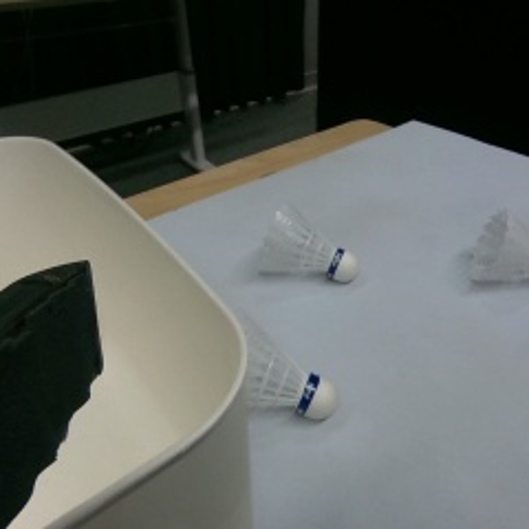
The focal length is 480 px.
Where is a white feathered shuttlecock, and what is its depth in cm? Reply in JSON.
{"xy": [283, 386], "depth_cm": 28.1}
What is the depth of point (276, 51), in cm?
264.0
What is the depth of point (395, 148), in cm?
63.1
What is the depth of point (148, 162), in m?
2.14
